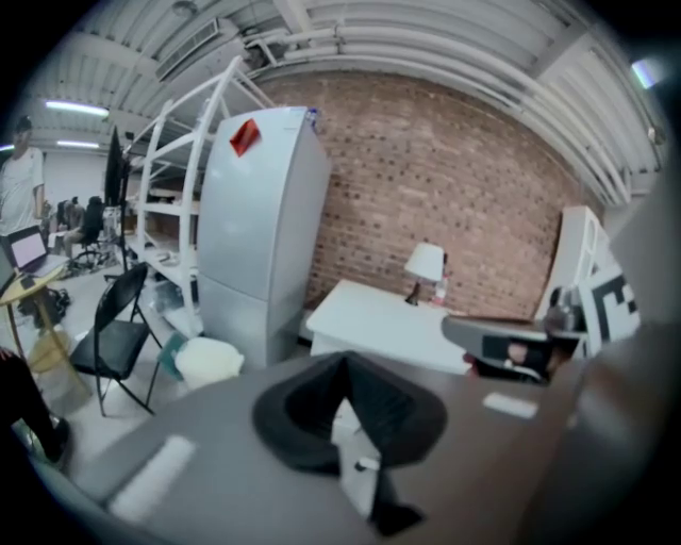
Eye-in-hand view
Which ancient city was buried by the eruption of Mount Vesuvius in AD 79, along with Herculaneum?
Pompeii
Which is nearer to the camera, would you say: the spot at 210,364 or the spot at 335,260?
the spot at 210,364
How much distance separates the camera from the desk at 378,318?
653 millimetres
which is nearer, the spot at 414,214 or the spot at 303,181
the spot at 303,181
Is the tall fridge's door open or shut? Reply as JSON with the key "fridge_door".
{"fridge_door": "shut"}
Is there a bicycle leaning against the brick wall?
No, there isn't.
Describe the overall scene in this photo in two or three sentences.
This is a wide, fisheye view of an indoor workspace with a brick wall and white pipes along the ceiling. A tall pale fridge stands beside a white metal frame, with a white table holding a lamp to its right. On the left there are a black chair, a round yellow table with a laptop, and people in the background.
